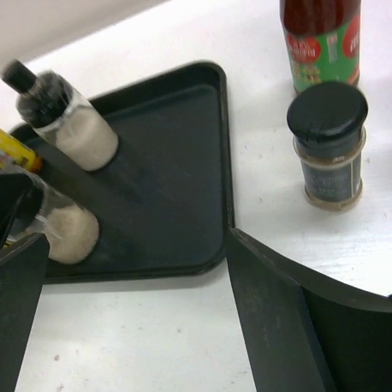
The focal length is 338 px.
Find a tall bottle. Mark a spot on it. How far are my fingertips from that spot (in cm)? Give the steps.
Where the fingertips would meet: at (135, 238), depth ≈ 14.9 cm
Tall bottle: at (321, 37), depth ≈ 24.1 cm
Ahead = object depth − fingertip depth = 24.1 − 14.9 = 9.2 cm
Right of the fingertips ≈ 13.1 cm
Down from the fingertips ≈ -13.3 cm
Straight-line distance = √(ahead² + right² + down²) = √(9.2² + 13.1² + (-13.3)²) = 20.8 cm
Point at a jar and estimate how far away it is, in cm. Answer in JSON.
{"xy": [328, 149], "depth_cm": 19.1}
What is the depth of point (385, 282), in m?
0.226
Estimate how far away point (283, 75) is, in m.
0.341
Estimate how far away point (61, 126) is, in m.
0.345
